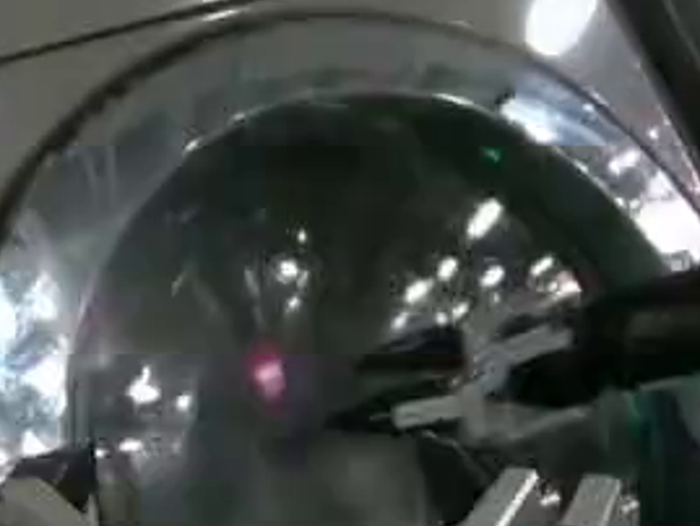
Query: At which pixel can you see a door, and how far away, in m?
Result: column 251, row 264, 0.569 meters
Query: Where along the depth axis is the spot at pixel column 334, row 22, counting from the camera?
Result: Close to 0.605 meters.
